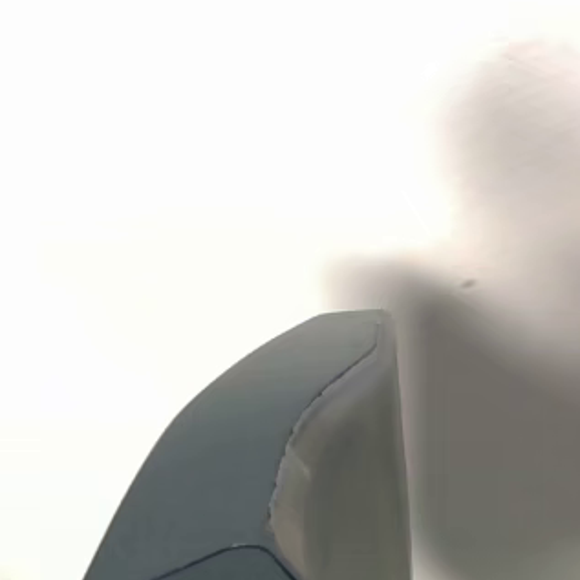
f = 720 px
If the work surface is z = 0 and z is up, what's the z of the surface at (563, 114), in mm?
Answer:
0
